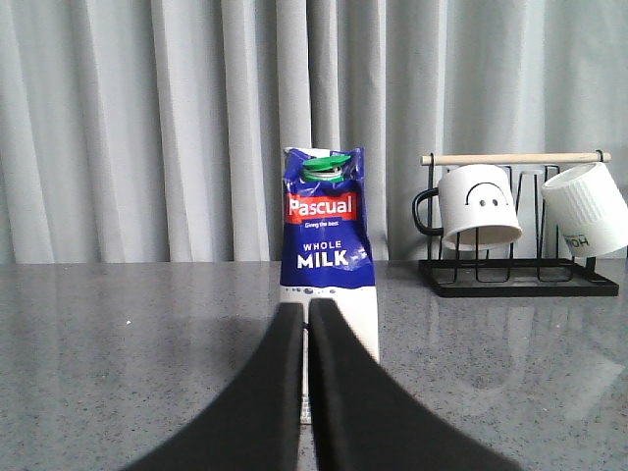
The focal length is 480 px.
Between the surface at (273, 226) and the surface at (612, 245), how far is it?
48.5 centimetres.

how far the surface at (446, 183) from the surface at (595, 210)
17.2 centimetres.

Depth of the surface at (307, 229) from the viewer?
32.8 centimetres.

